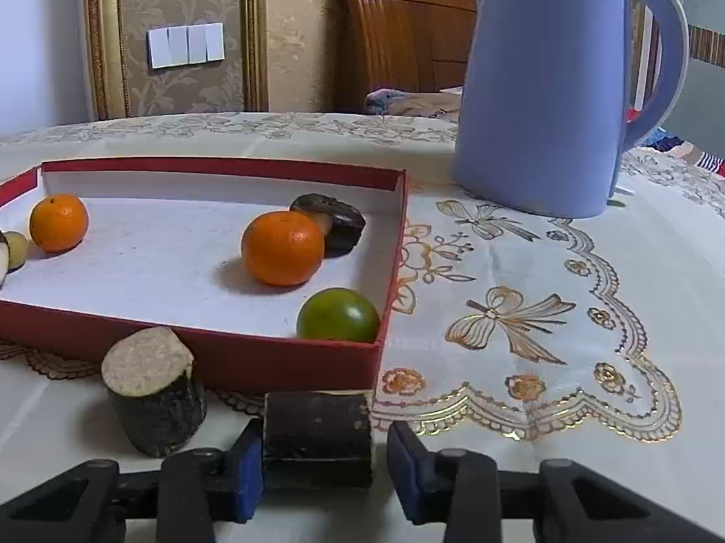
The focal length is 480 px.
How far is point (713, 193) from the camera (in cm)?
45.3
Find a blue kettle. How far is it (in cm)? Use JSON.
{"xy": [543, 80], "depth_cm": 30.7}
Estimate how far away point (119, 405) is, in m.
0.150
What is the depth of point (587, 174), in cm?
33.5
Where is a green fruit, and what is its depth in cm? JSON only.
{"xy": [339, 316], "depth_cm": 18.6}
